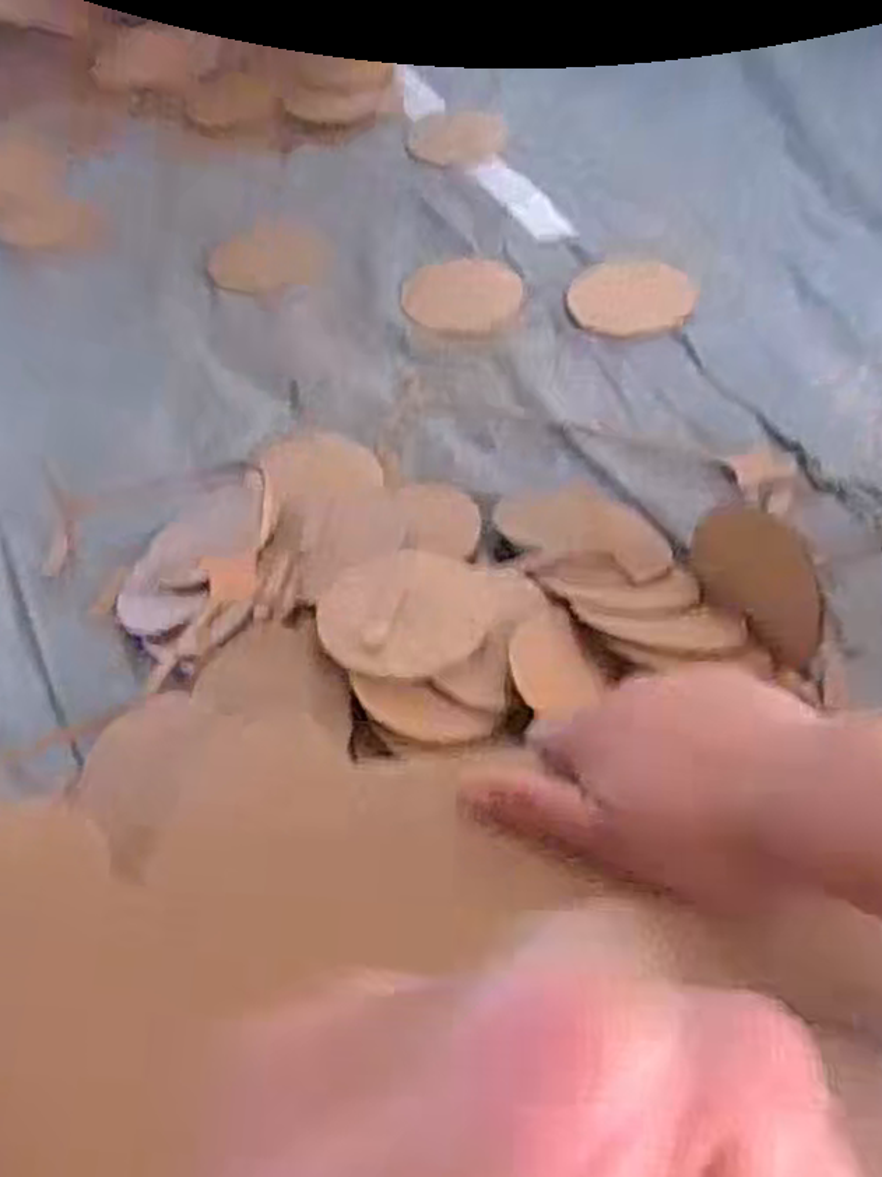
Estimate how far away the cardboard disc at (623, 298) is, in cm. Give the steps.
Opposite edges: (565, 302), (699, 294)
Actual size ≈ 17.9 cm
Size in the image = √((699 - 565)² + (302 - 294)²) = 134 px
Focal length ≈ 1070 px
Depth = focal length × actual size / size in the image = 1070 × 17.9 / 134 = 142.9 cm
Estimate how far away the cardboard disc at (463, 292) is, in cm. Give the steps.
Opposite edges: (400, 296), (525, 296)
Actual size ≈ 17.8 cm
Size in the image = 525 - 400 = 125 px
Depth = focal length × actual size / size in the image = 1070 × 17.8 / 125 = 152.4 cm
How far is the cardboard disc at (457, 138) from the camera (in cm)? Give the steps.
Opposite edges: (406, 141), (507, 135)
Actual size ≈ 16.9 cm
Size in the image = √((507 - 406)² + (141 - 135)²) = 101 px
Depth = focal length × actual size / size in the image = 1070 × 16.9 / 101 = 179.0 cm
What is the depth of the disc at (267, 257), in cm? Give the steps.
Opposite edges: (205, 268), (328, 247)
Actual size ≈ 19.1 cm
Size in the image = √((328 - 205)² + (268 - 247)²) = 125 px
Depth = focal length × actual size / size in the image = 1070 × 19.1 / 125 = 163.5 cm
